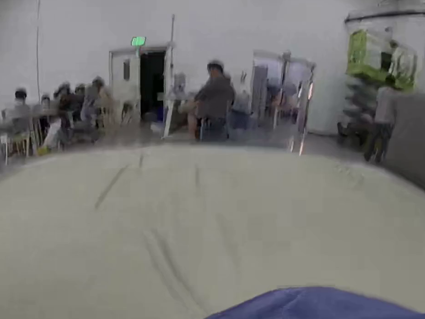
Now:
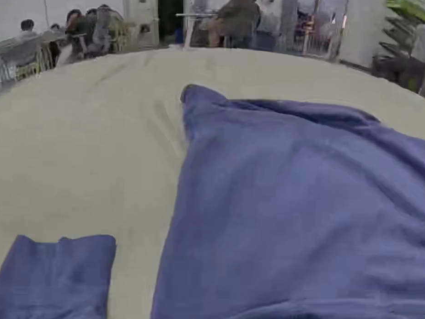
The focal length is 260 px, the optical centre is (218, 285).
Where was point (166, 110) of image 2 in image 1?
[172, 252]
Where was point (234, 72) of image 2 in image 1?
[222, 186]
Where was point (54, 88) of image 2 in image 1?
[54, 188]
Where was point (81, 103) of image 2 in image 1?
[88, 225]
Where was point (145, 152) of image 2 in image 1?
[165, 309]
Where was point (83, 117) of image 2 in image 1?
[96, 250]
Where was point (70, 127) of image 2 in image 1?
[86, 262]
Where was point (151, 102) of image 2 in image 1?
[156, 237]
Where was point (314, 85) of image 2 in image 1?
[293, 196]
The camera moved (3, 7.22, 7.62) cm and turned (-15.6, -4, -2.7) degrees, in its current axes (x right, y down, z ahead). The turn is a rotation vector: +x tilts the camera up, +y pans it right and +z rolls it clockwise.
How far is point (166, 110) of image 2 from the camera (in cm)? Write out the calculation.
In image 1: (172, 252)
Lens distortion: too large to triangulate
Estimated depth: about 28.7 cm
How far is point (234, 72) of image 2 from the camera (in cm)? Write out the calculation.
In image 1: (222, 186)
Lens distortion: too large to triangulate
Estimated depth: about 45.0 cm
